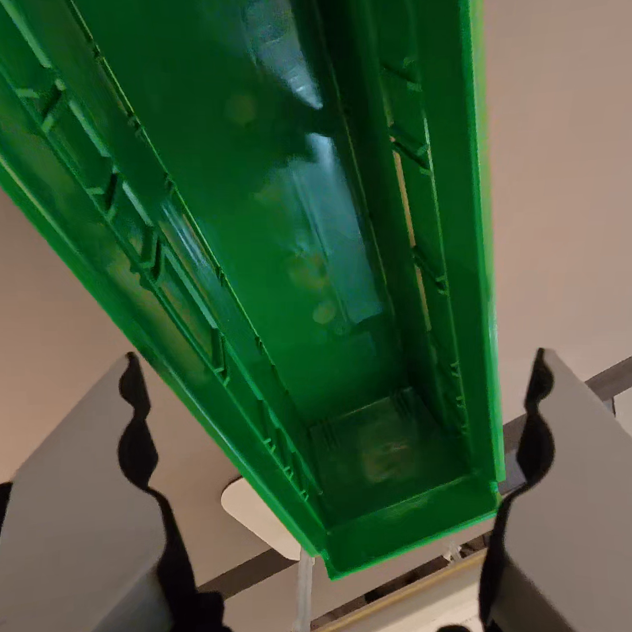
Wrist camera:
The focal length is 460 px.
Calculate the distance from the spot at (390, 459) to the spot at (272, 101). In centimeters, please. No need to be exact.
20 cm
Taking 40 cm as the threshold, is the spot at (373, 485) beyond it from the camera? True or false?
False
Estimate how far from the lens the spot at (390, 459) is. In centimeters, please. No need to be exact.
27 cm
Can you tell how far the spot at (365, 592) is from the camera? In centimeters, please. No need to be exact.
59 cm
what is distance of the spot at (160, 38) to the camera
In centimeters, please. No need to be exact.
19 cm
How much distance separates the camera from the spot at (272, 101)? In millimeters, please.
206 mm
